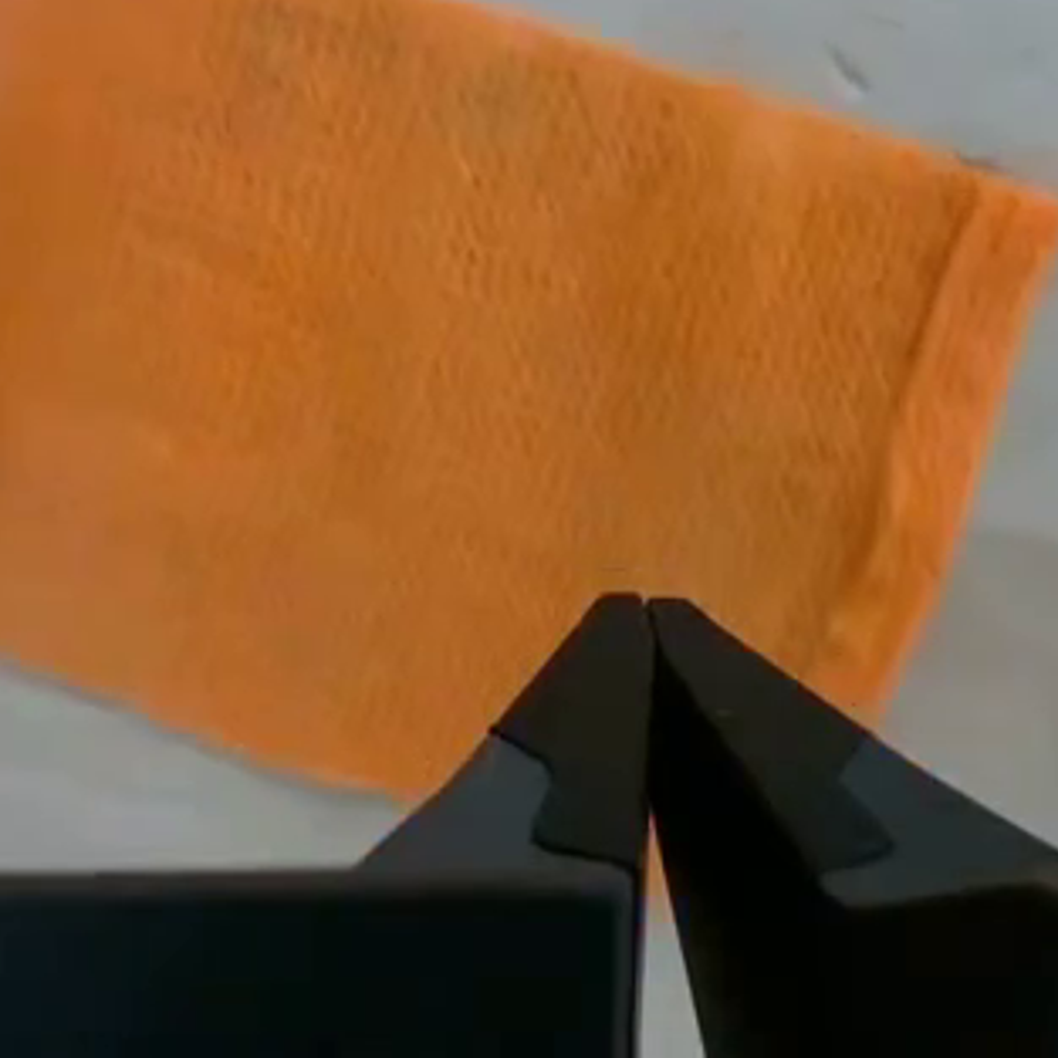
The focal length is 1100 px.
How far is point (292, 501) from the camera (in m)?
0.141
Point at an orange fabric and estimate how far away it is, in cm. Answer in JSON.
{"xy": [373, 326], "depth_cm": 13.4}
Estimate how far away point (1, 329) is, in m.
0.140
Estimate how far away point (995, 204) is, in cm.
12.3
